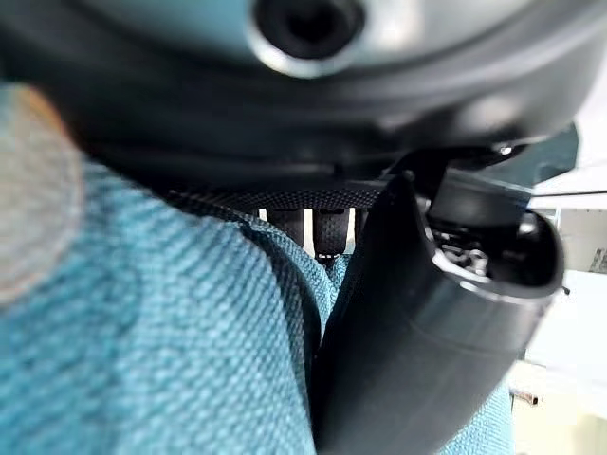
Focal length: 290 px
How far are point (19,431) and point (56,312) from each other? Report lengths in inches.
0.6 inches
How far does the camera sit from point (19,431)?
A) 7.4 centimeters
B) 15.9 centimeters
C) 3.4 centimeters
C) 3.4 centimeters
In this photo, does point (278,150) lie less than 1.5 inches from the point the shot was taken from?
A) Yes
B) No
B) No
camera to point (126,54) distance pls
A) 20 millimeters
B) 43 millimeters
B) 43 millimeters
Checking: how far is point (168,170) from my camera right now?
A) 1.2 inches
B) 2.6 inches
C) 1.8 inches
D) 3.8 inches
B) 2.6 inches
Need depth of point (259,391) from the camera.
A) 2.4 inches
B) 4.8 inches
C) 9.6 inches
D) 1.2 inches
A) 2.4 inches
